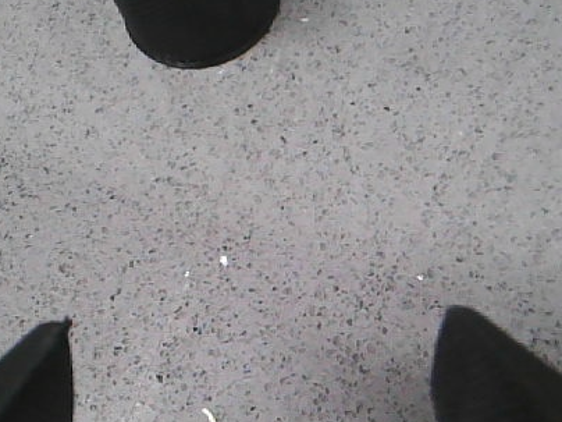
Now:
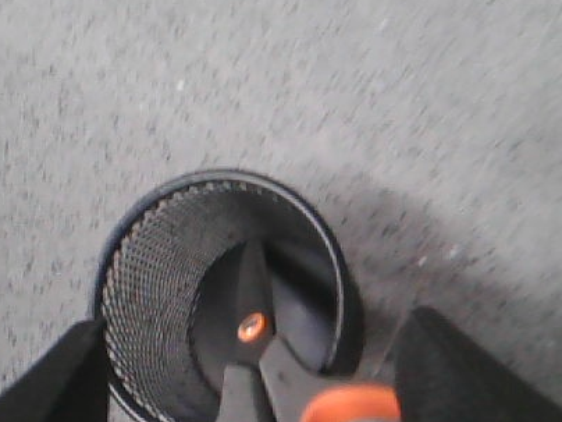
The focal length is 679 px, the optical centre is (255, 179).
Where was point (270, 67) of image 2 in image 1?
out of view
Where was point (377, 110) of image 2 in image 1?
out of view
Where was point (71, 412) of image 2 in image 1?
on the gripper
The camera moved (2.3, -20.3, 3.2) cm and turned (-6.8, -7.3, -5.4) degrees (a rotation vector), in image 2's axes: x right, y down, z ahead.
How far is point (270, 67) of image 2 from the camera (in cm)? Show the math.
Same point in image 1: out of view, so can't triangulate
Depth by eye: about 35.0 cm
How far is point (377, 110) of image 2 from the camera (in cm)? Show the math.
Same point in image 1: out of view, so can't triangulate
Depth by eye: about 33.0 cm
